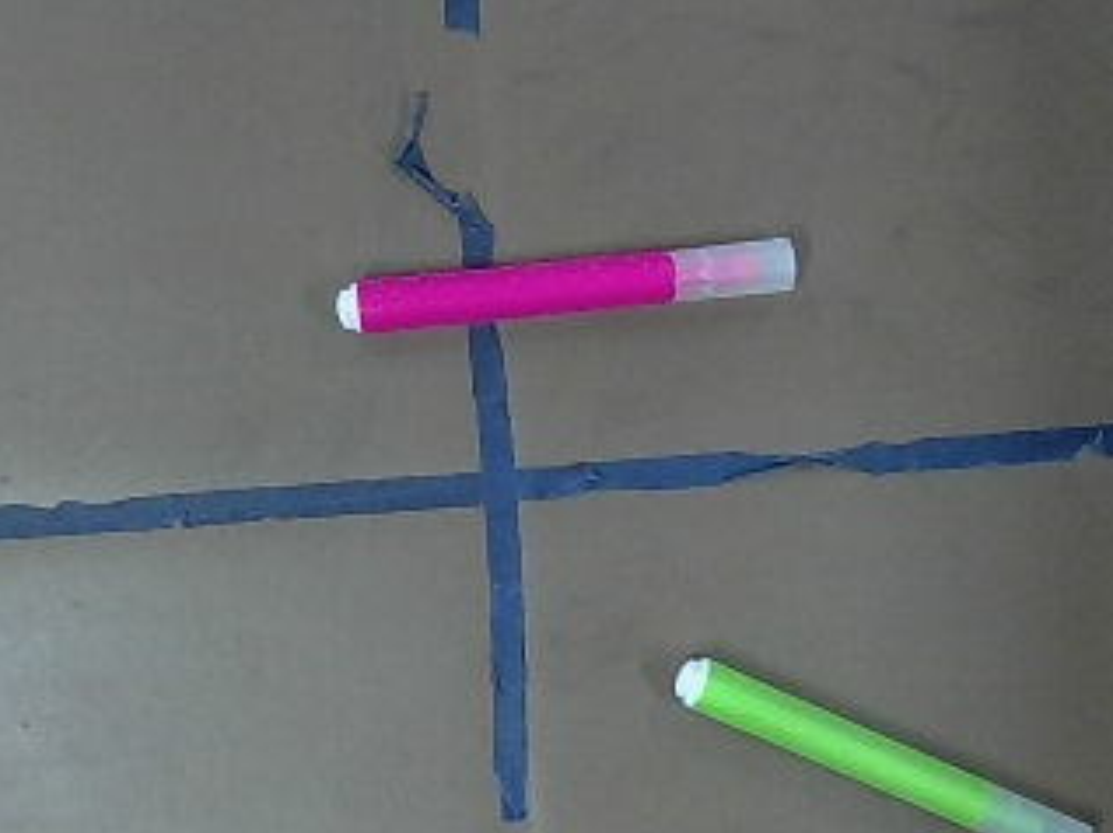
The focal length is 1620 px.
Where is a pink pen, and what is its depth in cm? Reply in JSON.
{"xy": [757, 264], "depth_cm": 47.6}
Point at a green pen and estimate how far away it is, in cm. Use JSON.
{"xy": [719, 691], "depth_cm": 47.7}
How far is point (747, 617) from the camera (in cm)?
48.8
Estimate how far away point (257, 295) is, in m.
0.481
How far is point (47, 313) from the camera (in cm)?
48.0
